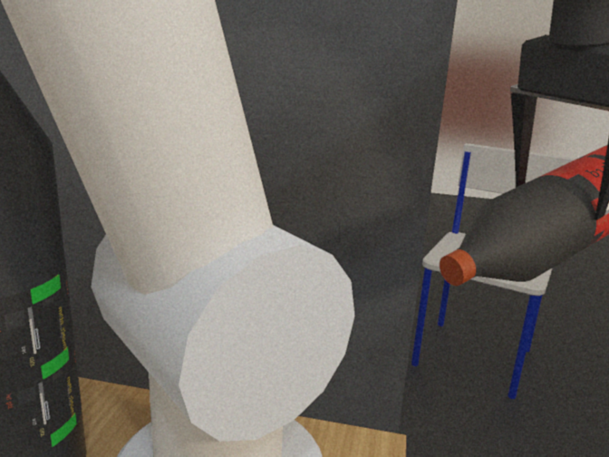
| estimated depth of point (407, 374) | 209.9 cm |
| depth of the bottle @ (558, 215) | 49.7 cm |
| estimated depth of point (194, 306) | 23.6 cm |
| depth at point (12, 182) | 28.6 cm |
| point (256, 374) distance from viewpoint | 26.3 cm |
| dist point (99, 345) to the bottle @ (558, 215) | 68.7 cm |
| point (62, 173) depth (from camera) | 75.1 cm |
